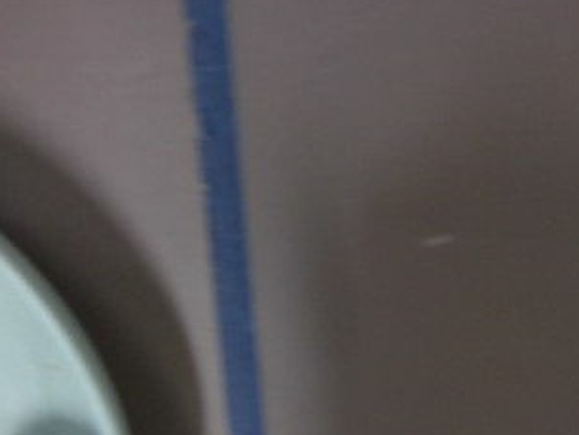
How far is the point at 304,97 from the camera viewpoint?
19.7 cm

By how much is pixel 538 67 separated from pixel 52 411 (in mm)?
141

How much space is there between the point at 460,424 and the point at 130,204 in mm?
94

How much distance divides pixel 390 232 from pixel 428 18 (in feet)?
0.157

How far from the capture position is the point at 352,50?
0.629 feet

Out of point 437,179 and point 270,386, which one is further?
point 270,386

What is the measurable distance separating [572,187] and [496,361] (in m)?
0.045

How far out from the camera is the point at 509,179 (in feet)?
0.626

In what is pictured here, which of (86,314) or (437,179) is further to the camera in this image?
(86,314)

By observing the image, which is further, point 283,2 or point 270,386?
point 270,386

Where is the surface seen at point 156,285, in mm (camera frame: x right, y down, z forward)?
(-31, 17, 218)

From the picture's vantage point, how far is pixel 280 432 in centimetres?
22.2

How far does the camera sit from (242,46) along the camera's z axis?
7.77 inches

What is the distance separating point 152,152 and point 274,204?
0.098 ft

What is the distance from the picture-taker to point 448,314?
0.203 m

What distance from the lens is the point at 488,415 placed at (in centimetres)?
20.7

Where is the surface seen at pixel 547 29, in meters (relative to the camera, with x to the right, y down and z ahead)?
(0.053, -0.039, 0.180)

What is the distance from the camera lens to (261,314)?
21.4cm

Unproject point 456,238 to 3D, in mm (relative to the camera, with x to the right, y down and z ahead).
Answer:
(37, 5, 197)

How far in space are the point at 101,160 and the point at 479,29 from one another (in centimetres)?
9.1

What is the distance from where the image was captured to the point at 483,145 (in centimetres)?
19.0
